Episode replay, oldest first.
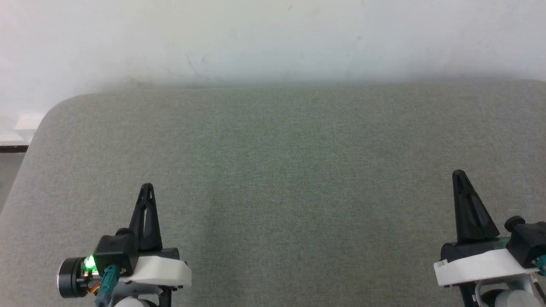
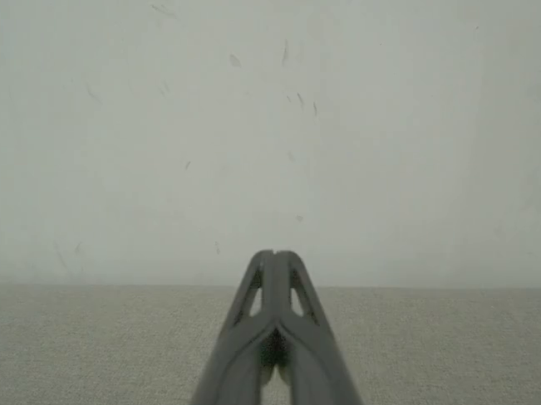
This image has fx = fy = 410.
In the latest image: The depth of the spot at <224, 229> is 60.3 centimeters.
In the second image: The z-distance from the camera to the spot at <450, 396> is 29.2 centimeters.
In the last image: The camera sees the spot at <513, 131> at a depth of 49.4 centimeters.
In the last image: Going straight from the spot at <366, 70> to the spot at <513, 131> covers 19.5 centimeters.
